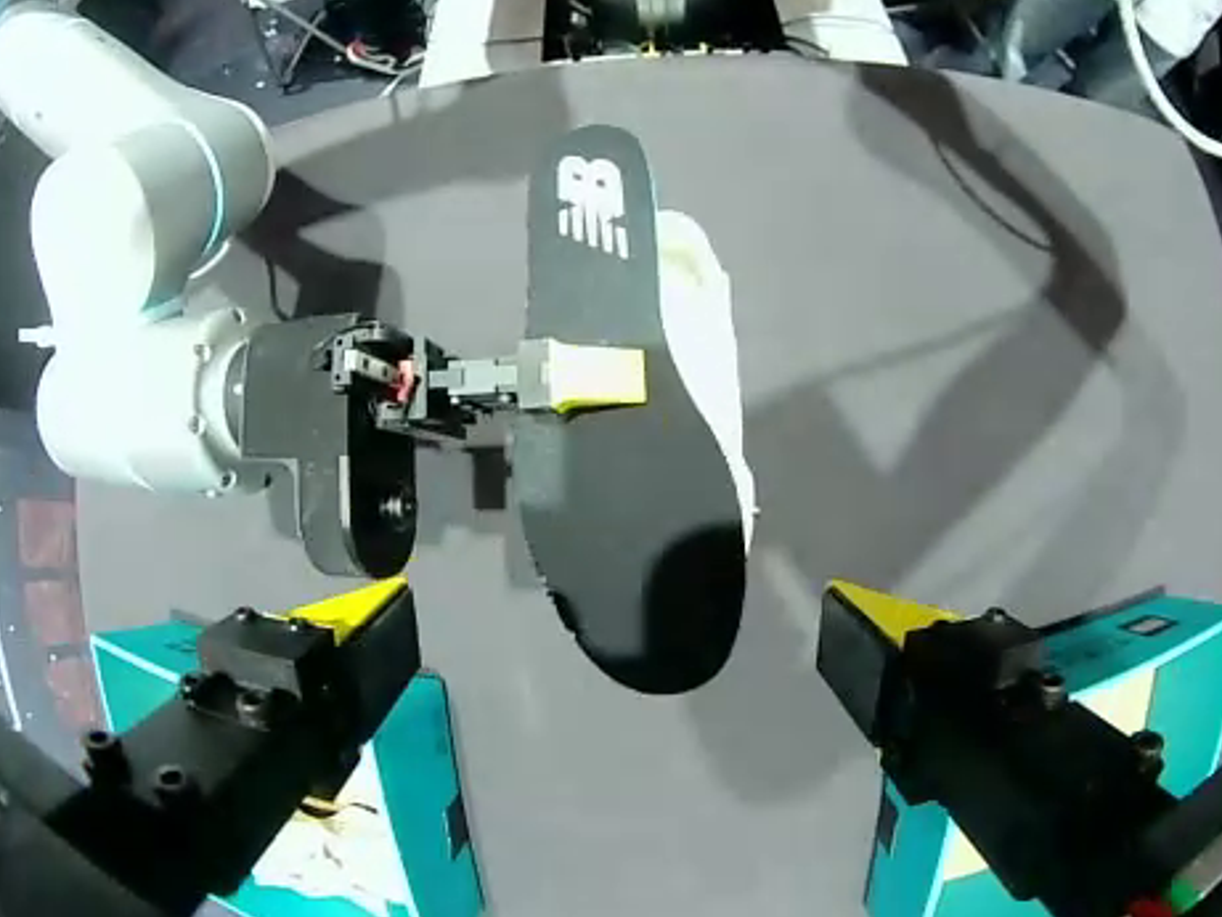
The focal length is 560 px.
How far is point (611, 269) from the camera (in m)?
0.24
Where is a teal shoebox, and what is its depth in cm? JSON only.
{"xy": [393, 830], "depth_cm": 27.7}
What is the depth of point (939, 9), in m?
1.27
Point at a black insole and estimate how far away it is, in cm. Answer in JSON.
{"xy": [624, 491], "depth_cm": 22.3}
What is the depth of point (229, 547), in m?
0.46
